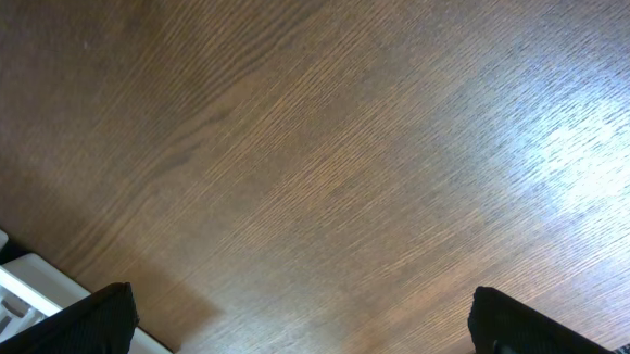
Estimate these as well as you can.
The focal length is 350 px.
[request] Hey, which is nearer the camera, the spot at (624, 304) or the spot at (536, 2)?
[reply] I'd say the spot at (536, 2).
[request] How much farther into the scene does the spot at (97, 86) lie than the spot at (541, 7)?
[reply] I'd say 4 centimetres.
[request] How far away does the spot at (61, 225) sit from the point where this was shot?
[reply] Maybe 31 centimetres.
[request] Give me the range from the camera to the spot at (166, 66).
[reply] The depth is 25 centimetres.
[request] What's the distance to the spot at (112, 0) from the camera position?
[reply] Close to 23 centimetres.
